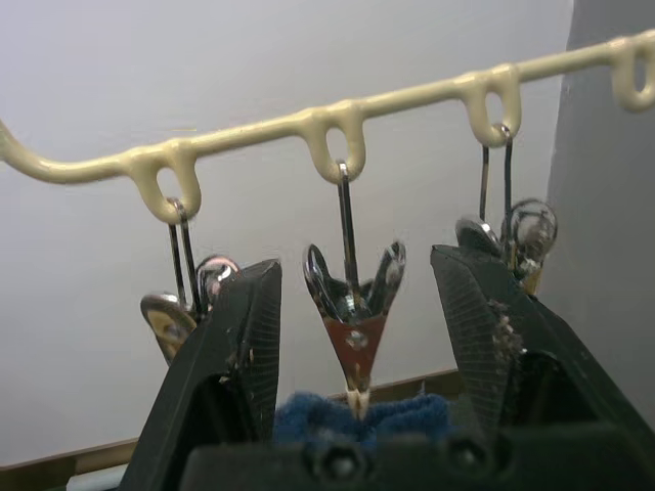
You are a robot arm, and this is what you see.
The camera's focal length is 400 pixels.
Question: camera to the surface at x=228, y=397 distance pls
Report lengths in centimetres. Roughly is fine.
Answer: 7 centimetres

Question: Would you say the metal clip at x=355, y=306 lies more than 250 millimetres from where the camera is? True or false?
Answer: false

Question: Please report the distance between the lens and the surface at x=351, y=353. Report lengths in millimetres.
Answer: 121 millimetres

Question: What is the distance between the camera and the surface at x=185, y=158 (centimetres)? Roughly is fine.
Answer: 11 centimetres

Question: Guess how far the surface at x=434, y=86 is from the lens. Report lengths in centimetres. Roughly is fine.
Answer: 13 centimetres

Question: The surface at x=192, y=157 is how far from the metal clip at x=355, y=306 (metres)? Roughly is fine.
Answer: 0.06 metres

